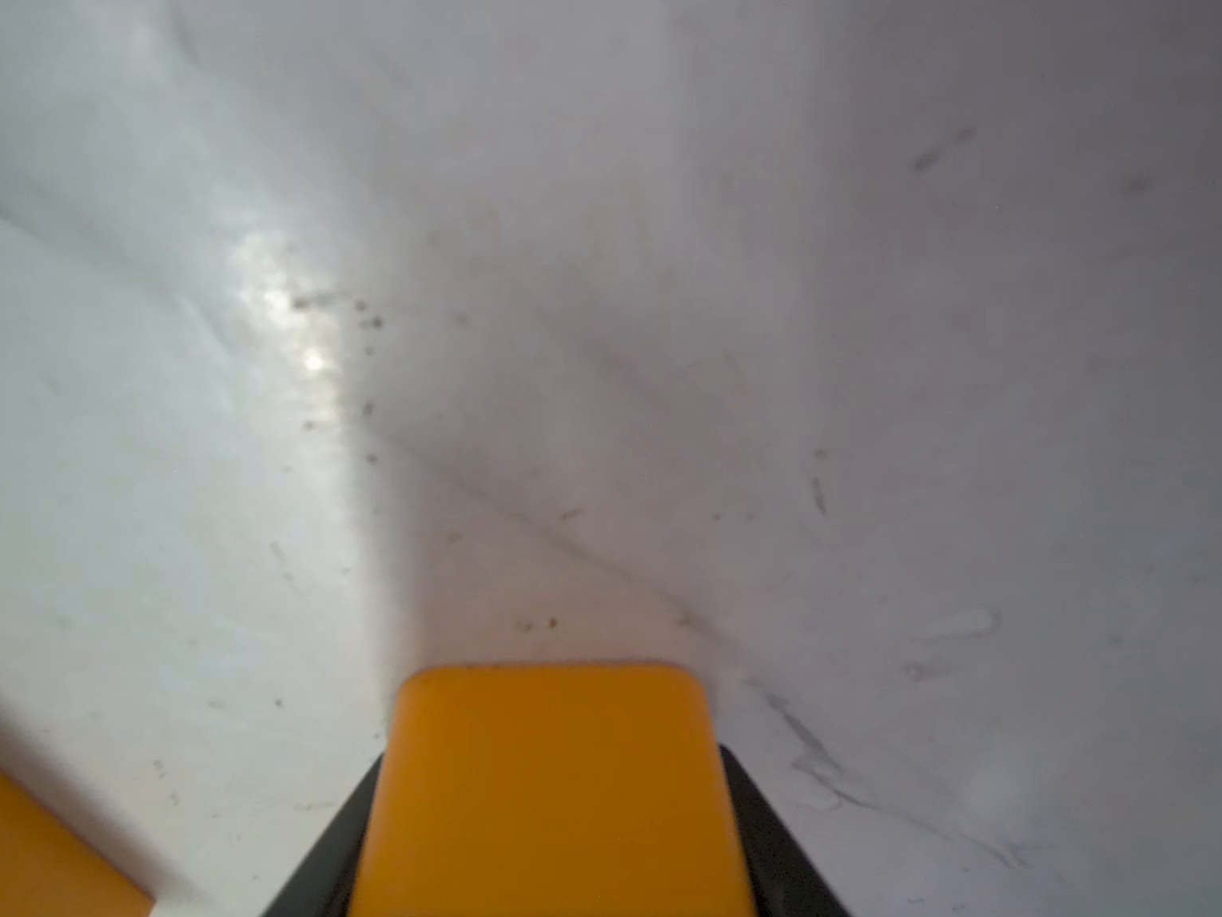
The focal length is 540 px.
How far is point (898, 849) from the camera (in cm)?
12.5
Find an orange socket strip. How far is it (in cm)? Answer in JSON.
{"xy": [548, 780], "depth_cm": 7.0}
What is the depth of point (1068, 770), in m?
0.104
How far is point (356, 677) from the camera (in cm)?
8.1
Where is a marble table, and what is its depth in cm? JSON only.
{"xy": [879, 416], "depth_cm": 5.6}
